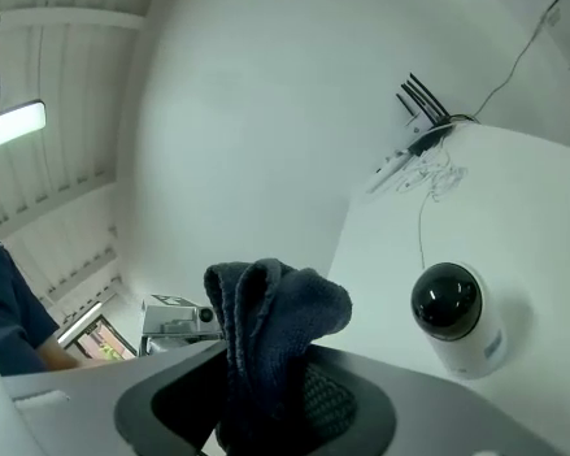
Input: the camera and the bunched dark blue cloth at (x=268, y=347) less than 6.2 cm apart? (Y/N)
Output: N
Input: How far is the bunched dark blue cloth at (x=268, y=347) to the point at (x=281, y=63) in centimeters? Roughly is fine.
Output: 117 cm
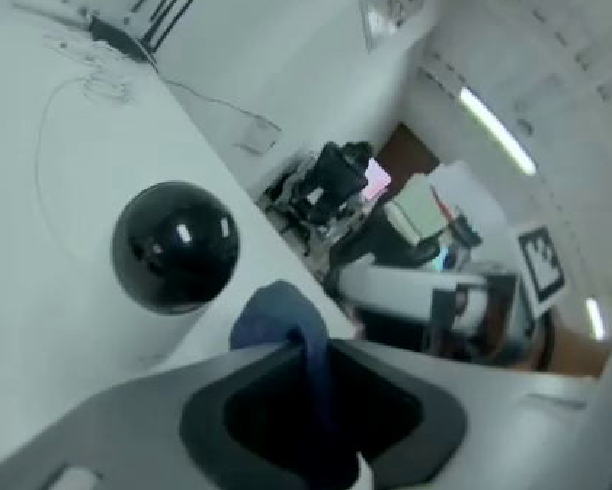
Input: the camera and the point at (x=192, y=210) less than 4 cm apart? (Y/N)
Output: N
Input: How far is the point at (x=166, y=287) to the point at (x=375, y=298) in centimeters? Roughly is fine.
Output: 11 cm
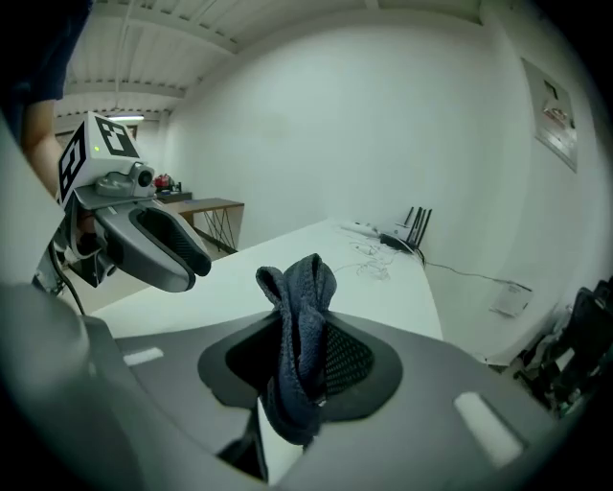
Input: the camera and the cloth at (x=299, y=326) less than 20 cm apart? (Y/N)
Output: Y
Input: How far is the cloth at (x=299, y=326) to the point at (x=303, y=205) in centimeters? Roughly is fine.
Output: 110 cm
